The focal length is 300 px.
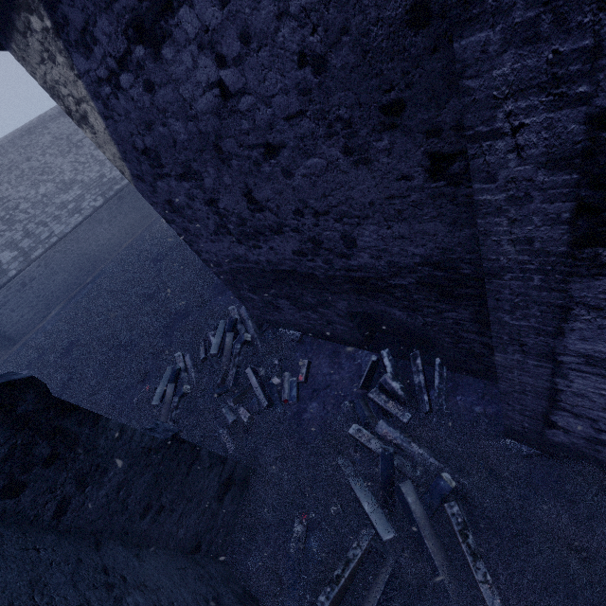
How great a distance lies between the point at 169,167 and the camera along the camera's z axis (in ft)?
14.9

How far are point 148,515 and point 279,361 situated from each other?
3.86m

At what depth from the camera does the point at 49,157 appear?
21891 millimetres

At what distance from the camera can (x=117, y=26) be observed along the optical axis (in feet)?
9.75

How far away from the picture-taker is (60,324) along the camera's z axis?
15977mm

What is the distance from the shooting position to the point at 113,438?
3.46 metres

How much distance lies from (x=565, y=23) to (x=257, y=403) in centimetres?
631

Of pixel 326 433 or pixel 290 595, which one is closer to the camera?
pixel 290 595

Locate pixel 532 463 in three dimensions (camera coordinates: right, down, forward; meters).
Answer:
(2.98, 2.08, 3.93)

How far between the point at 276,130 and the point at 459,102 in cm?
163

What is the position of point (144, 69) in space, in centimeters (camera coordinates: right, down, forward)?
(-170, -249, 324)

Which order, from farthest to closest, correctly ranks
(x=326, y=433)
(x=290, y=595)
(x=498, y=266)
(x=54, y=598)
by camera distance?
(x=326, y=433) > (x=290, y=595) > (x=54, y=598) > (x=498, y=266)

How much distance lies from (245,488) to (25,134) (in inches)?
1197

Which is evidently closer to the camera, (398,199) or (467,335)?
(398,199)

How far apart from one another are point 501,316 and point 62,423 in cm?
421

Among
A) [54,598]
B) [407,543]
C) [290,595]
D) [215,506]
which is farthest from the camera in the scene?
[215,506]

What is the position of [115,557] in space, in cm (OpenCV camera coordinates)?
(-194, 264, 315)

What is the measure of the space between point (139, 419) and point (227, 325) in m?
3.28

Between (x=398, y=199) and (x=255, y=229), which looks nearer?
(x=398, y=199)

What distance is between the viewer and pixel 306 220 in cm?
383

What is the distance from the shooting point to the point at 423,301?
3982 mm

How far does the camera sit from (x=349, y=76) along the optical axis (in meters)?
2.24

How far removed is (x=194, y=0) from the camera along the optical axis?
2.37 meters
